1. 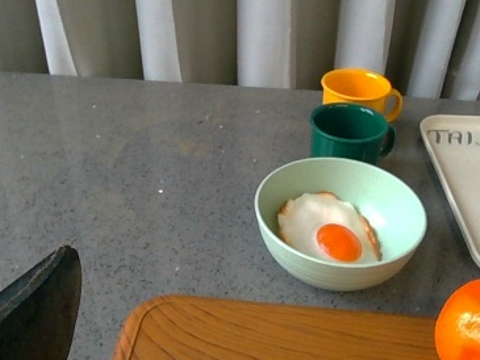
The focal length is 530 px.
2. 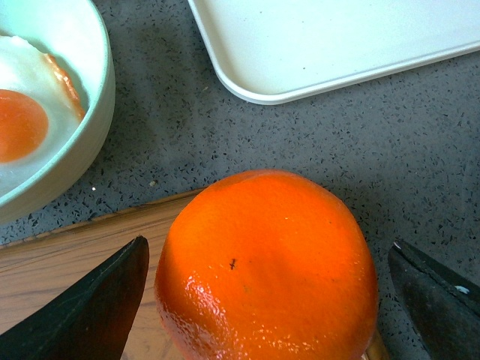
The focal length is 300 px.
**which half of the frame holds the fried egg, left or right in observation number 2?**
left

